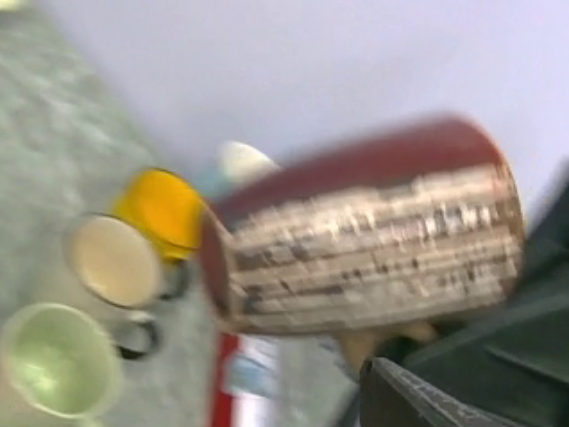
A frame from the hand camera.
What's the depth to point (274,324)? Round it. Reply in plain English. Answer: The camera sees point (274,324) at a depth of 0.22 m.
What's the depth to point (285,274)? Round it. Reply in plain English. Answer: The camera sees point (285,274) at a depth of 0.21 m.
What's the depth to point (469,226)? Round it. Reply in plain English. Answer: The camera sees point (469,226) at a depth of 0.21 m.
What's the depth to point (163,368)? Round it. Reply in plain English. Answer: The camera sees point (163,368) at a depth of 0.64 m.
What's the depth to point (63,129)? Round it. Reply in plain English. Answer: The camera sees point (63,129) at a depth of 0.73 m.
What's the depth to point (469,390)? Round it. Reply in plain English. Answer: The camera sees point (469,390) at a depth of 0.26 m.
